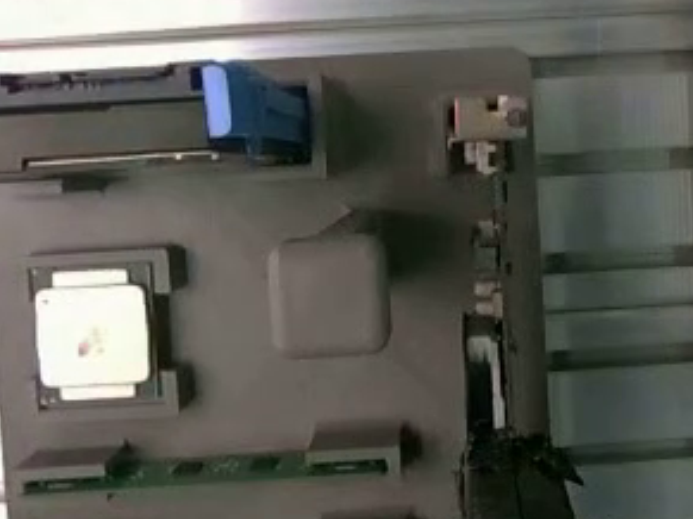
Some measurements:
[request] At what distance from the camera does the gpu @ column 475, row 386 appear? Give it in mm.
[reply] Its depth is about 305 mm.
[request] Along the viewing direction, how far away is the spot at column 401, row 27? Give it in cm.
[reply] Close to 37.1 cm.
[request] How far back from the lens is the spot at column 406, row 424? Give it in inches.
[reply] 15.0 in, roughly.
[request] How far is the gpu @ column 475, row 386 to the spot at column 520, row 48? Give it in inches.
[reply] Looks like 5.6 in.
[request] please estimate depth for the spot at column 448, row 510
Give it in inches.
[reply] 15.1 in.
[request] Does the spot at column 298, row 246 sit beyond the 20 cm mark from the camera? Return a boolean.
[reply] True
